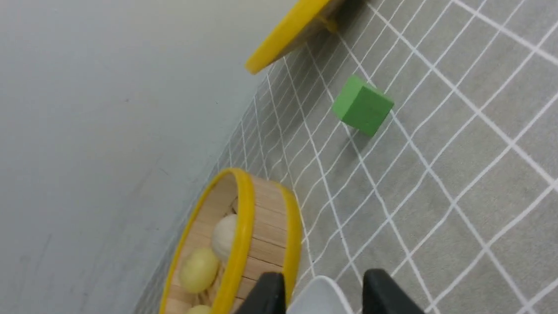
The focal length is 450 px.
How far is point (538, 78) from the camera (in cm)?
26.5
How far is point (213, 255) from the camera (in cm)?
55.7
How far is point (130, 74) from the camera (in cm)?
78.9
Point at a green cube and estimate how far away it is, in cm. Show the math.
Location: (361, 106)
Opposite edges: (340, 93), (383, 120)
Size in pixels = sqrt((383 - 340)^2 + (120 - 93)^2) = 51 px
Real size: about 4.7 cm
Distance = focal length * real size / size in pixels = 450 * 4.7 / 51 = 41.5 cm
